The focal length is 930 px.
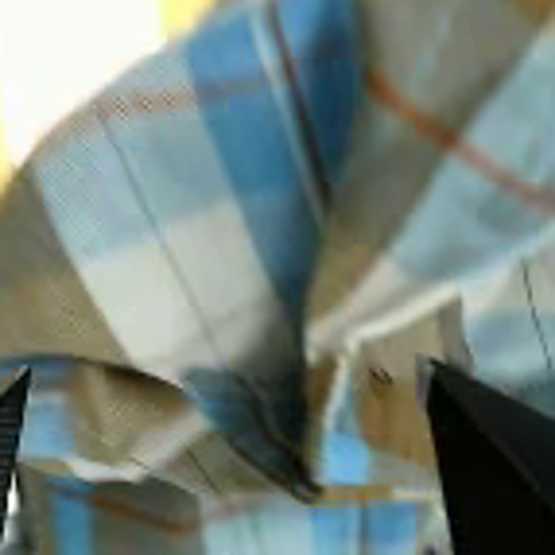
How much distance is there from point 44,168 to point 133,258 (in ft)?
0.13

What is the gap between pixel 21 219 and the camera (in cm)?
28.6

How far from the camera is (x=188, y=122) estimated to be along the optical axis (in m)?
0.29

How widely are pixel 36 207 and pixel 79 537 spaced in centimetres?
12.7

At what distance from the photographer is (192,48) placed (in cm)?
28.5

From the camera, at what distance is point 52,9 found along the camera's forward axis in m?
0.30

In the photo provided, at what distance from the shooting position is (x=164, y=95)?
28.6cm

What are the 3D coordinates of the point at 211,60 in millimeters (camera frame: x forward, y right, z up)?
(288, -20, 68)

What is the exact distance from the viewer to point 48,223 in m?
0.28

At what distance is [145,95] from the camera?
0.931 ft

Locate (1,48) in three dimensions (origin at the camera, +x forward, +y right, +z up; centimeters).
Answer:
(29.4, -8.9, 7.4)

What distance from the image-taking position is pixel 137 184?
28.8cm

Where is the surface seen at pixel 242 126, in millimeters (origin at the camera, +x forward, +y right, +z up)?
(298, -11, 48)

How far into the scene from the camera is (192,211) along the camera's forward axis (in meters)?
0.30
